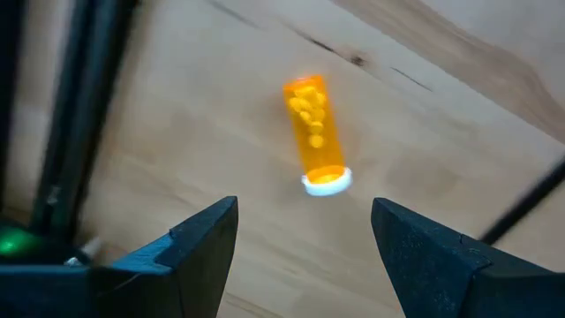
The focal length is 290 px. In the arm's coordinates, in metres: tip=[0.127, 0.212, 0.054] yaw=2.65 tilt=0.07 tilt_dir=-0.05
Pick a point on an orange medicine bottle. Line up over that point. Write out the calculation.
Orange medicine bottle: at (313, 141)
Where the gripper would land: (308, 155)
Error right in the image ≈ 0.002 m
Error up in the image ≈ 0.008 m
Image right, in the arm's axes = (cos(yaw), sin(yaw)) = (cos(2.65), sin(2.65)) = (-0.882, 0.472)
Image up, in the arm's axes = (-sin(yaw), cos(yaw)) = (-0.472, -0.882)
Move = error right · image right + error up · image up = 0.002 · (-0.882, 0.472) + 0.008 · (-0.472, -0.882) = (-0.006, -0.006) m
Target = tip + move = (0.127, 0.212) + (-0.006, -0.006) = (0.121, 0.206) m
Distance to move = √((-0.006)² + (-0.006)²) = 0.008 m
Lined up already (within 0.02 m)? 0.008 < 0.02, so yes
